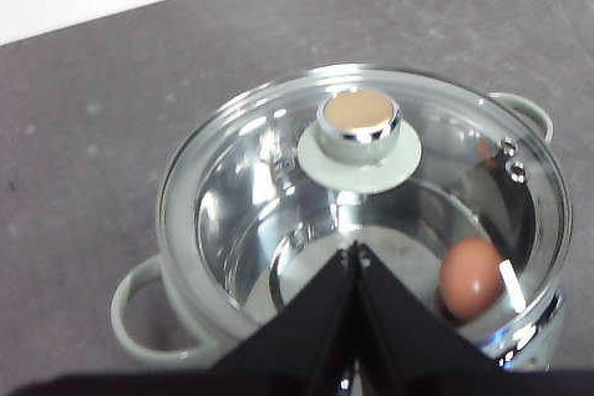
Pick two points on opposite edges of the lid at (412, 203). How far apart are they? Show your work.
Actual size ≈ 23.7 cm
Opposite edges: (160, 198), (569, 207)
Size in the image = √((569 − 160)² + (207 − 198)²) = 409 px
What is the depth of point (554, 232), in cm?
31.3
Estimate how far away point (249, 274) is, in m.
0.408
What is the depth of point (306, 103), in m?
0.418
